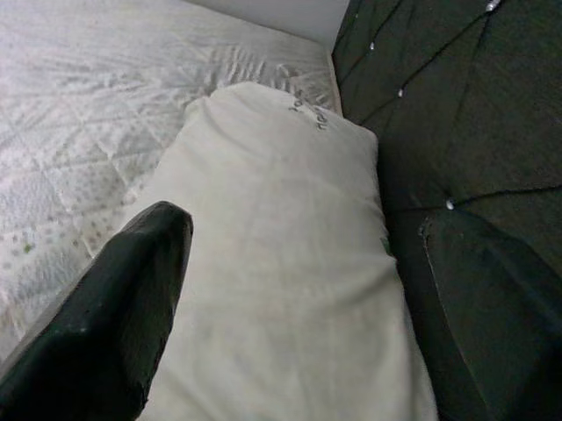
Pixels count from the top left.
How much farther from the viewer is the point at column 312, row 155 than the point at column 529, row 388?
(A) 17.8 cm
(B) 8.2 cm
(C) 38.8 cm

(C) 38.8 cm

Please report the distance between the lens and the point at column 407, row 120.
(A) 57.4 cm
(B) 34.3 cm
(C) 20.5 cm
(D) 12.3 cm

(A) 57.4 cm

Which is at a greater distance from the camera, the point at column 36, row 82 or the point at column 486, row 114?
(A) the point at column 486, row 114
(B) the point at column 36, row 82

(B) the point at column 36, row 82

